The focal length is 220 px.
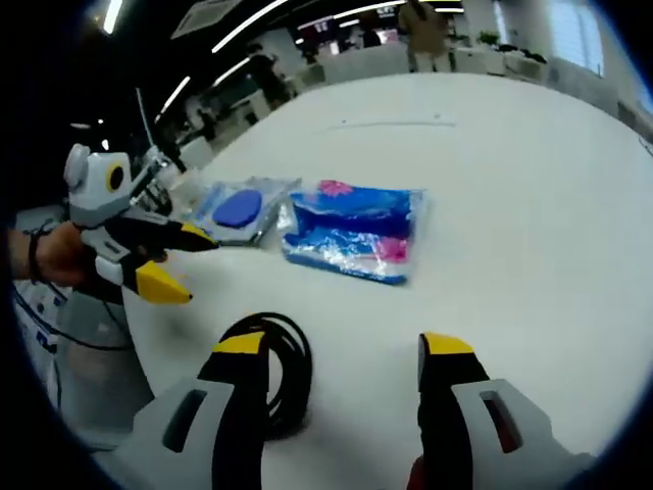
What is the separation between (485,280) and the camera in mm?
134

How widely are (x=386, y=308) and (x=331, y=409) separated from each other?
0.276ft

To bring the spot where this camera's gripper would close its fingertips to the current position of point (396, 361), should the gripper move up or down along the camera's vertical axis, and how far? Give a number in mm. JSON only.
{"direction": "down", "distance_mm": 25}

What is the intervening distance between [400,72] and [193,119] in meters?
4.45

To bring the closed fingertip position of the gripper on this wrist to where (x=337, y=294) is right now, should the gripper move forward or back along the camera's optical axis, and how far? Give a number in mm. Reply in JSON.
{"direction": "forward", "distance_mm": 44}

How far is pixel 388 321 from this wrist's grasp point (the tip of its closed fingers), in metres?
0.03

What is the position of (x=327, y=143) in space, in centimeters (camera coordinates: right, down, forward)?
(-1.7, -17.6, 36.9)

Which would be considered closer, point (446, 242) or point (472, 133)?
point (446, 242)

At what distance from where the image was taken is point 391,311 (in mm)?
147

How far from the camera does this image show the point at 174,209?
0.48m

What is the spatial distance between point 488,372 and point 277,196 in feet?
0.93

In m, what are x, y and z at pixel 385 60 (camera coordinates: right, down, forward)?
(0.228, -0.837, 0.735)

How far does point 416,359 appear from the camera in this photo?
119 mm

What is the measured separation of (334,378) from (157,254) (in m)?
0.22

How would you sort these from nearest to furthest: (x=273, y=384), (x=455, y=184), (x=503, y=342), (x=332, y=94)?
(x=503, y=342)
(x=273, y=384)
(x=455, y=184)
(x=332, y=94)

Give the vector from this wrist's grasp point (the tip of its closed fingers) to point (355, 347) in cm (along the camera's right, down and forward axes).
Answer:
(0.2, 2.0, 1.1)

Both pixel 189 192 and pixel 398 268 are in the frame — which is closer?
pixel 398 268

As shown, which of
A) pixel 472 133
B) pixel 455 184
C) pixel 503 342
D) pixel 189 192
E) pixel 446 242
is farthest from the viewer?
pixel 189 192

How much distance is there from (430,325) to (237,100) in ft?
15.13

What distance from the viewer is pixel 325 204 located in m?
0.21

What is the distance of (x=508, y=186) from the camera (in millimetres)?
177

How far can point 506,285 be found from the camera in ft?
0.41

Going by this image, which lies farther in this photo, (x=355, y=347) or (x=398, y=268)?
(x=398, y=268)

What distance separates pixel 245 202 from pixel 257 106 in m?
4.09

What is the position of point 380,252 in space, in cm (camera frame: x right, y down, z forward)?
(3.6, 1.1, 17.6)

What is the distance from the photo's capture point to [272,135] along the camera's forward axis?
541 millimetres

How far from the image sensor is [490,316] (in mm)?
116
